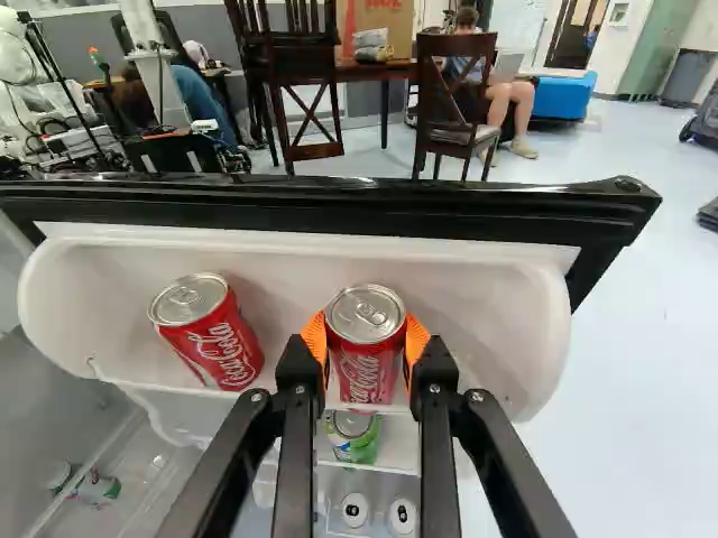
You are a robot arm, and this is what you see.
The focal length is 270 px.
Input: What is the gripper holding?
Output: a red Coca-Cola can
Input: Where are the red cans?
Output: They are in a white shelf on an open fridge door, inside a busy indoor room.
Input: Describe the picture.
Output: A black gripper with orange fingertips grips a Coca-Cola can in a white fridge door shelf, with another red can beside it and chairs and people in the room behind.
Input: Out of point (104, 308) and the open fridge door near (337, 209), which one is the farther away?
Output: It's point (104, 308).
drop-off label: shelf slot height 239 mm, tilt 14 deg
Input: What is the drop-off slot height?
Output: The drop-off slot height is 239 mm.
